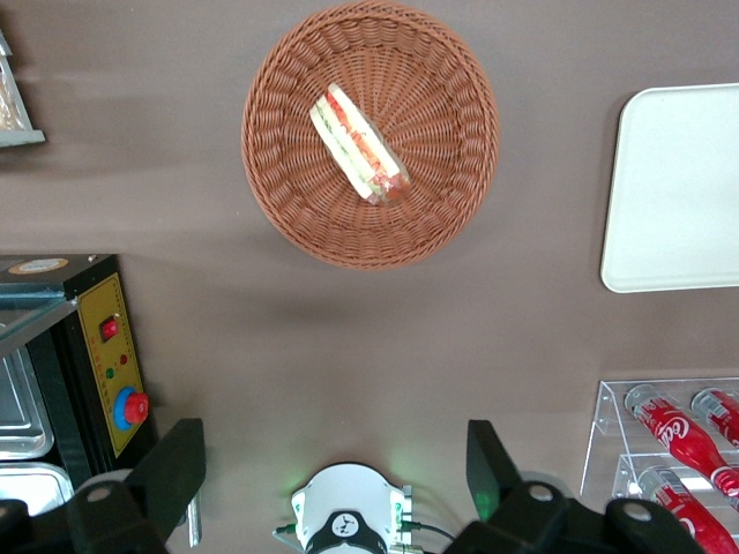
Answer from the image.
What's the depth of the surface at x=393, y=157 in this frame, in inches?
18.5in.
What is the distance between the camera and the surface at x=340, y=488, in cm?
68.5cm.
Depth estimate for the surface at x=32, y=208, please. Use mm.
585mm.
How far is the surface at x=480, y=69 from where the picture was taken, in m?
0.482m.
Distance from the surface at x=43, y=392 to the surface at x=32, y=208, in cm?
24.2cm.
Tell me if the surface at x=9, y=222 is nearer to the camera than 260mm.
No.
